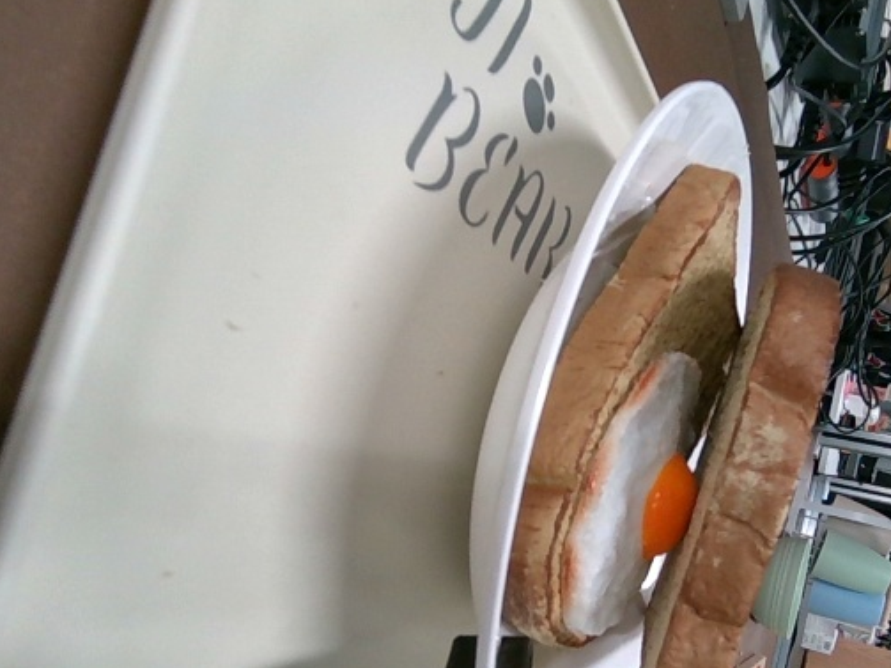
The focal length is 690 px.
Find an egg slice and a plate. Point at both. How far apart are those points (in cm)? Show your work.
Egg slice: at (636, 498), depth: about 19.7 cm
Plate: at (695, 126), depth: about 19.1 cm
Gap in the image plane: about 10.6 cm
Depth gap = 19.7 - 19.1 = 0.6 cm
Distance = sqrt(gap in the image plane^2 + depth gap^2) = sqrt(10.6^2 + 0.6^2) = 10.6 cm
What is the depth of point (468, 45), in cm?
16.4
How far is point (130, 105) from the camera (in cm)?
10.0
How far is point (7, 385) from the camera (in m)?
0.093
